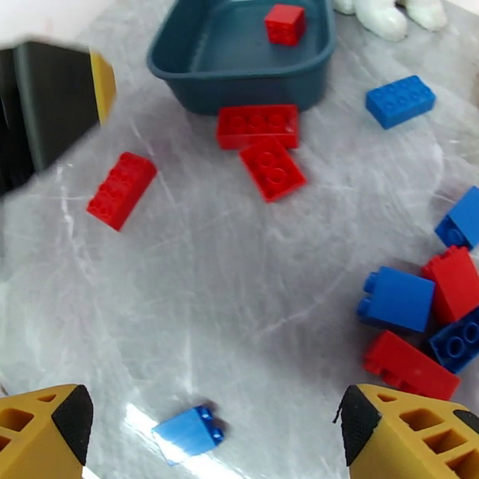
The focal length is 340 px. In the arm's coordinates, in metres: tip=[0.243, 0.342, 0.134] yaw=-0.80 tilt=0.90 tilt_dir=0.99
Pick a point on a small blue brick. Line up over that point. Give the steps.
Small blue brick: at (400, 100)
Spot straight below the gripper: (268, 386)
Gap right in the picture ≈ 0.133 m
Gap up in the picture ≈ 0.203 m
Picture right, in the arm's axes = (cos(yaw), sin(yaw)) = (cos(-0.80), sin(-0.80)) = (0.697, -0.717)
Picture up, in the arm's axes = (-sin(yaw), cos(yaw)) = (0.717, 0.697)
Move = gap right × picture right + gap up × picture up = 0.133 × (0.697, -0.717) + 0.203 × (0.717, 0.697) = (0.238, 0.046) m
Goal = tip + move = (0.243, 0.342) + (0.238, 0.046) = (0.481, 0.388) m
Distance to move = √(0.238² + 0.046²) = 0.242 m
Lined up before moving (within 0.02 m)? 0.242 ≥ 0.02, so no
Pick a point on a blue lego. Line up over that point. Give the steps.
Blue lego: at (188, 435)
Spot straight below the gripper: (268, 386)
Gap right in the picture ≈ -0.050 m
Gap up in the picture ≈ -0.033 m
Picture right, in the arm's axes = (cos(yaw), sin(yaw)) = (cos(-0.80), sin(-0.80)) = (0.697, -0.717)
Picture up, in the arm's axes = (-sin(yaw), cos(yaw)) = (0.717, 0.697)
Move = gap right × picture right + gap up × picture up = -0.050 × (0.697, -0.717) + (-0.033) × (0.717, 0.697) = (-0.059, 0.013) m
Goal = tip + move = (0.243, 0.342) + (-0.059, 0.013) = (0.184, 0.355) m
Distance to move = √((-0.059)² + 0.013²) = 0.060 m
Lined up before moving (within 0.02 m)? 0.060 ≥ 0.02, so no
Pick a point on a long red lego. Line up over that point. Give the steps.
Long red lego: at (402, 366)
Spot straight below the gripper: (268, 386)
Gap right in the picture ≈ 0.083 m
Gap up in the picture ≈ 0.004 m
Picture right, in the arm's axes = (cos(yaw), sin(yaw)) = (cos(-0.80), sin(-0.80)) = (0.697, -0.717)
Picture up, in the arm's axes = (-sin(yaw), cos(yaw)) = (0.717, 0.697)
Move = gap right × picture right + gap up × picture up = 0.083 × (0.697, -0.717) + 0.004 × (0.717, 0.697) = (0.061, -0.057) m
Goal = tip + move = (0.243, 0.342) + (0.061, -0.057) = (0.304, 0.285) m
Distance to move = √(0.061² + (-0.057)²) = 0.083 m
Lined up before moving (within 0.02 m)? 0.083 ≥ 0.02, so no
